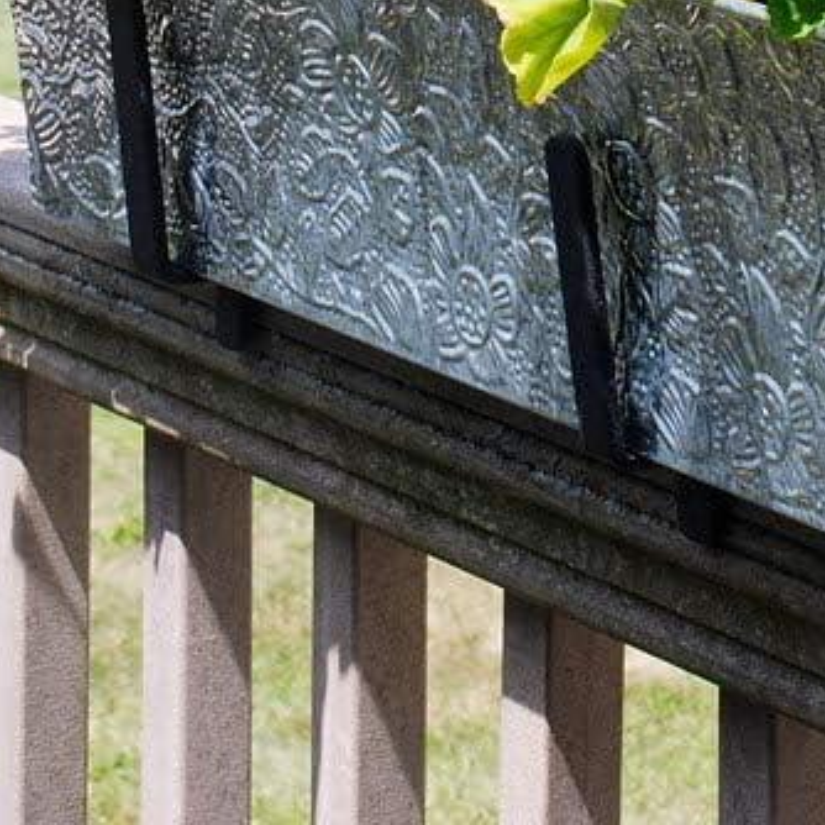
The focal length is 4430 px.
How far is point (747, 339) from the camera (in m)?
1.465
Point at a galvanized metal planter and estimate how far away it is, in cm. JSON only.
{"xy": [727, 193], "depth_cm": 146.0}
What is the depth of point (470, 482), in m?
1.661
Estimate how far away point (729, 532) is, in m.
1.530
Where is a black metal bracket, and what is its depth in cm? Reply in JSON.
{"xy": [601, 339], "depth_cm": 150.9}
